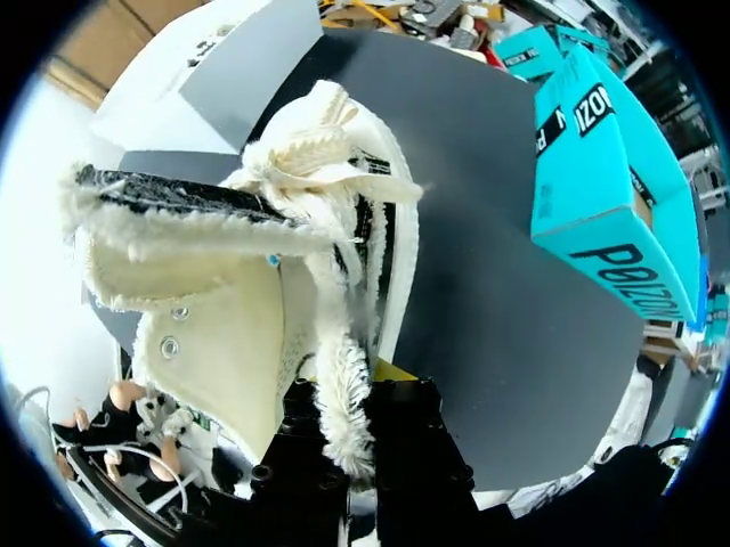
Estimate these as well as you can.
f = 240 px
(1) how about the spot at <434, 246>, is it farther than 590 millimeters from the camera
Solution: no
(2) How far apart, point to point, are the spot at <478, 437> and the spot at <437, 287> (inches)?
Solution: It comes to 8.2 inches.
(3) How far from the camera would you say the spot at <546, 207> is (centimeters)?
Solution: Somewhere near 20.9 centimeters.
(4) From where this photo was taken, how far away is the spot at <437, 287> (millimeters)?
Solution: The camera is 242 millimeters from the spot at <437, 287>.
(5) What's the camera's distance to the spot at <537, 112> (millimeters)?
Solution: It's 244 millimeters away.
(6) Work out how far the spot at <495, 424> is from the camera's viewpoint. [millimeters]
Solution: Roughly 227 millimeters.
